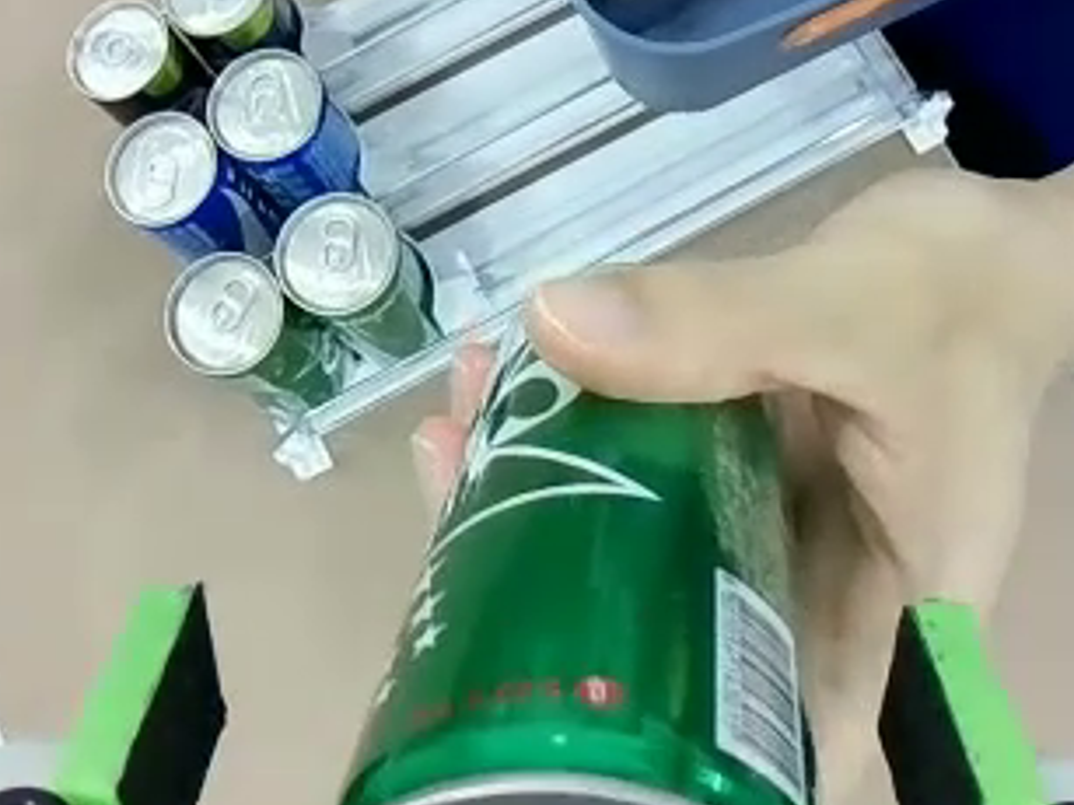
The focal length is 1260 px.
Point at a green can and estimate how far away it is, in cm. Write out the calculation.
Location: (232, 327)
Endpoints: (217, 375), (288, 304)
Span in pixels = √((288 - 217)² + (375 - 304)²) = 100 px
Physical span ≈ 4.2 cm
Depth = focal length · physical span / span in pixels = 1260 · 4.2 / 100 = 52.9 cm
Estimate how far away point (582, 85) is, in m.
0.66
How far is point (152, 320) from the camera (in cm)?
66.4
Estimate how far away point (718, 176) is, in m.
0.64
